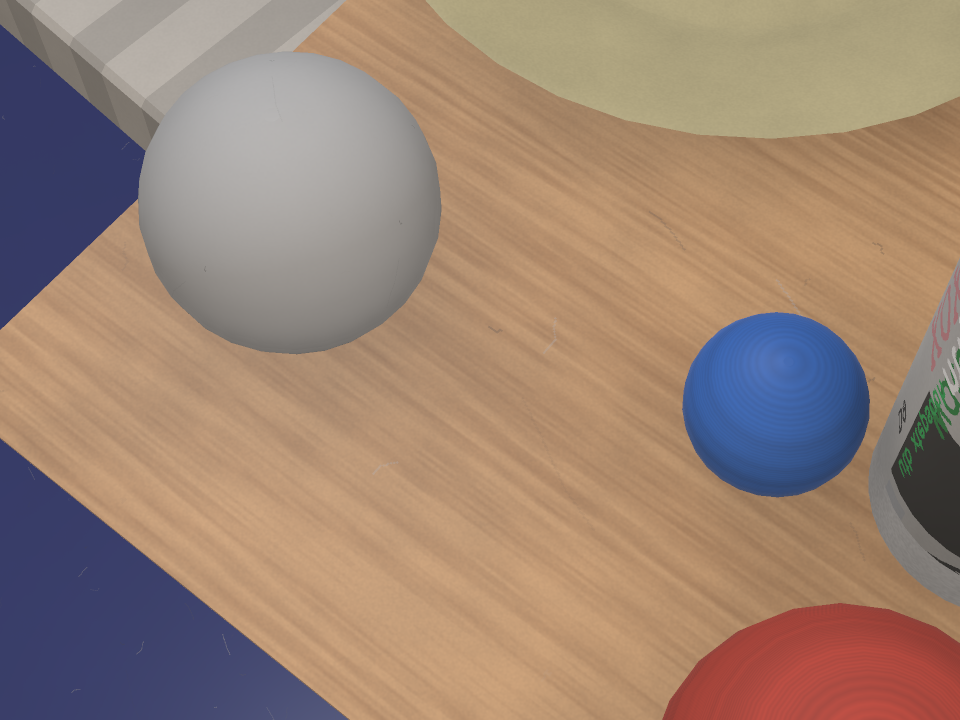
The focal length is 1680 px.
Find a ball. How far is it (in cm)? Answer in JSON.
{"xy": [289, 202], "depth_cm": 34.0}
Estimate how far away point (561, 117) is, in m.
0.423
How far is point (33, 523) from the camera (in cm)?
123.7
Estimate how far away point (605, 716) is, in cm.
35.2
